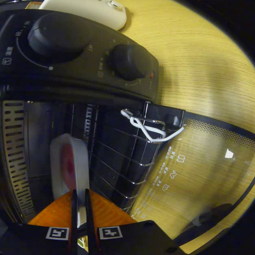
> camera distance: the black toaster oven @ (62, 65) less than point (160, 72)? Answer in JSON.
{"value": true}
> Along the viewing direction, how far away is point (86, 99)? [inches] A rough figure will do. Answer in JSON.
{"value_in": 4}
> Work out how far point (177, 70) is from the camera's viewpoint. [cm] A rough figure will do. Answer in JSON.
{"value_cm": 16}
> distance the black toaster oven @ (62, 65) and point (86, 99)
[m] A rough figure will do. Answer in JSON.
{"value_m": 0.03}
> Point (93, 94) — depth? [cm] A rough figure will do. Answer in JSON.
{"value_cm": 9}
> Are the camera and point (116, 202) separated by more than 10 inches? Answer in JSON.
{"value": false}
